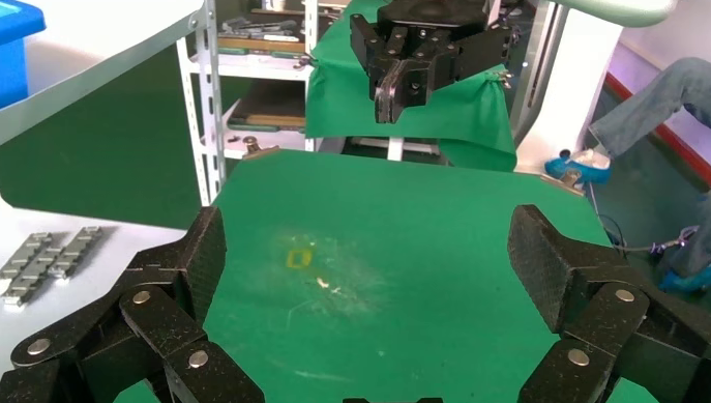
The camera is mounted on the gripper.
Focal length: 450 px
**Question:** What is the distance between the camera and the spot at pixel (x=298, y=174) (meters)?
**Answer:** About 0.731m from the camera.

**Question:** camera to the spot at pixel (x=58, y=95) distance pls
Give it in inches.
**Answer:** I'd estimate 12.7in.

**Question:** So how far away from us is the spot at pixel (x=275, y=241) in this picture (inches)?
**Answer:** Maybe 23.5in.

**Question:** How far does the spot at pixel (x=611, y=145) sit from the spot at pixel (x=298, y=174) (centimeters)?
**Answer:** I'd say 156.7cm.

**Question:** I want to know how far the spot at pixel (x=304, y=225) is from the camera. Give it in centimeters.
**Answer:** Roughly 62.9cm.

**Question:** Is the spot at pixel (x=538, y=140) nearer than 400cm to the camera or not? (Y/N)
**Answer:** Y.

